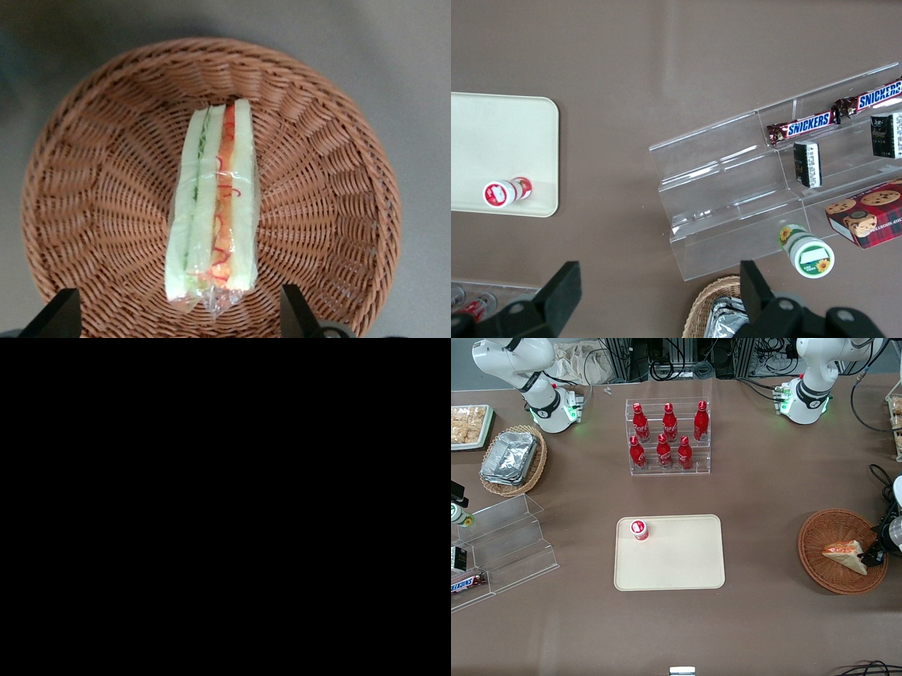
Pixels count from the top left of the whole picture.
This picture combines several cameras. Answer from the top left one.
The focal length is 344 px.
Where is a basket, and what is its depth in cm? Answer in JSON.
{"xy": [334, 180], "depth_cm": 28.5}
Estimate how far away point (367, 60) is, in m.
0.28
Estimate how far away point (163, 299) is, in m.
0.32
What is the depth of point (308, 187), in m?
0.29
